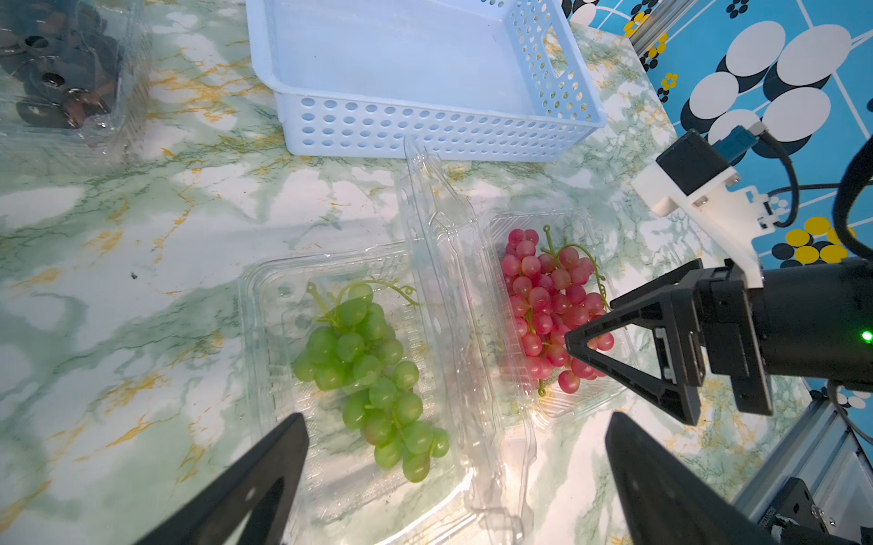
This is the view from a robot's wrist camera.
Q: lateral offset of the container seen at (468, 74) from the end effector's fingertips. Tell me briefly. -> Something like 2.3 cm to the right.
Would moving the gripper 20 cm in its pointing direction leave it still before the container seen at (468, 74)? -> yes
Q: Based on the wrist camera image, which vertical direction must the end effector shift to point directly at the container seen at (468, 74)? Tell me briefly. -> Up, toward the container seen at (468, 74).
